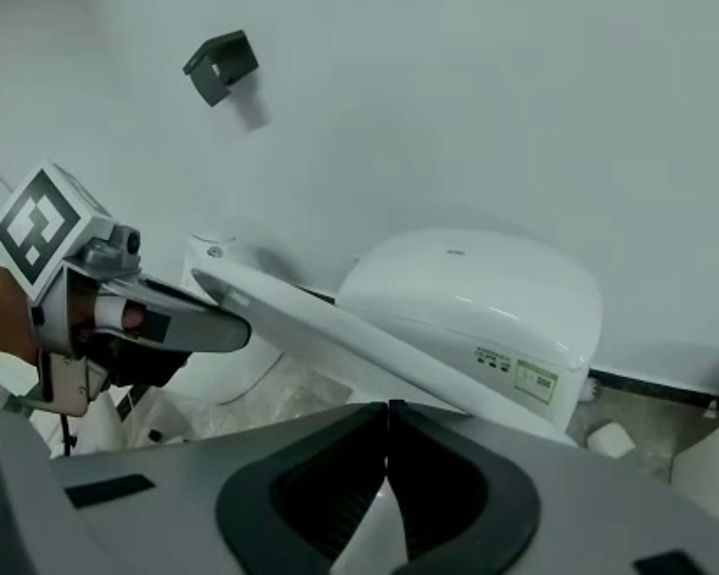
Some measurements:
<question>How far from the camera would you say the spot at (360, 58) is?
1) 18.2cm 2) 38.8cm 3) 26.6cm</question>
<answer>2</answer>
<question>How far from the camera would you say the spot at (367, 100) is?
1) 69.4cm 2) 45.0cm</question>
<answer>2</answer>
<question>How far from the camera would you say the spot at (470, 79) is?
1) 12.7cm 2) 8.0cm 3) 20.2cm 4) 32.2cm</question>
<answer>4</answer>
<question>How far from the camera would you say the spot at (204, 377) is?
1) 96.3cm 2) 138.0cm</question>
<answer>1</answer>
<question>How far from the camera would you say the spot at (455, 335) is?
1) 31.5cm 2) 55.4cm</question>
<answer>1</answer>
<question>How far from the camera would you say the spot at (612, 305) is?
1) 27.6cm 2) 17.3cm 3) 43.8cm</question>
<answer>3</answer>
